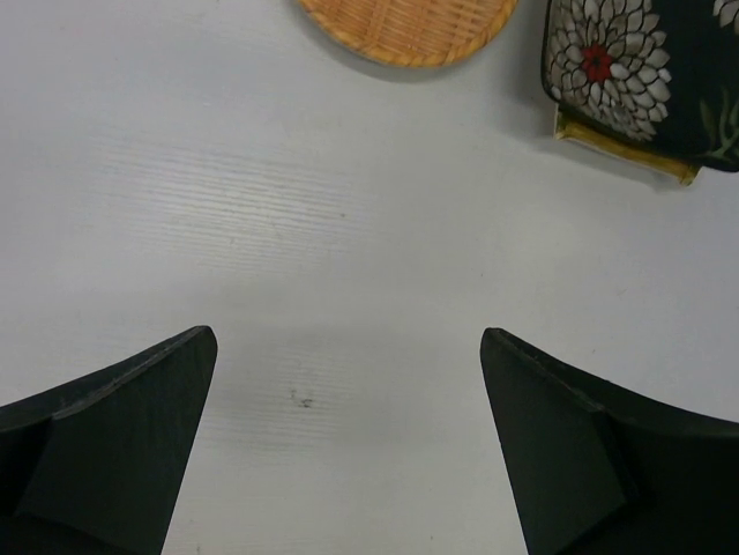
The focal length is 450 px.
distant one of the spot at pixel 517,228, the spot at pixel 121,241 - The spot at pixel 517,228
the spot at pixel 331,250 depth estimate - 30.4 cm
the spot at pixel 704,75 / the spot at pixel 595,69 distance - 9.9 cm
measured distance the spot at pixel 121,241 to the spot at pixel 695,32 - 42.5 cm
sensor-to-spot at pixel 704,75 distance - 33.0 cm
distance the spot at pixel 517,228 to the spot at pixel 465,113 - 9.2 cm
